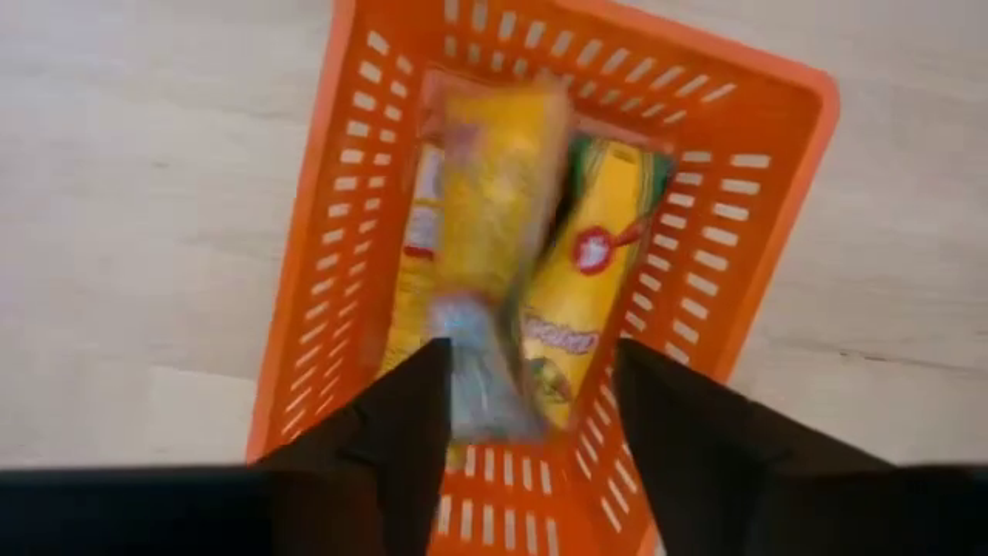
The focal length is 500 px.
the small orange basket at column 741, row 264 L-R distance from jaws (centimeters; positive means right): 5
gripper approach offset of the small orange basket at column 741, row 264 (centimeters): 2
